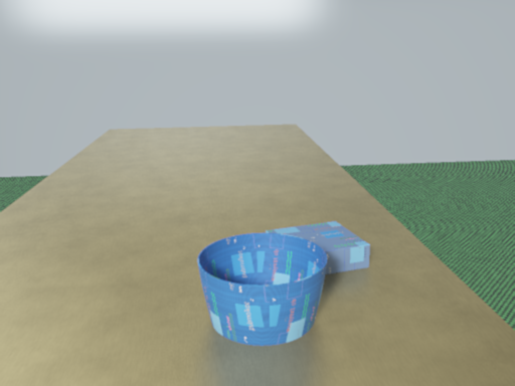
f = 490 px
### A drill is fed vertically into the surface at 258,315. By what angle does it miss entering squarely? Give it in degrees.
81

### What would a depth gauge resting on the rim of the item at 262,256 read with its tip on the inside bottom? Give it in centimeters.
6.1

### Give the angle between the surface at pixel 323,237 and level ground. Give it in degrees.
0

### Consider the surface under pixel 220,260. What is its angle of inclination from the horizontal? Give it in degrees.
82

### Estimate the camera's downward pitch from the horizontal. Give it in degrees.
16

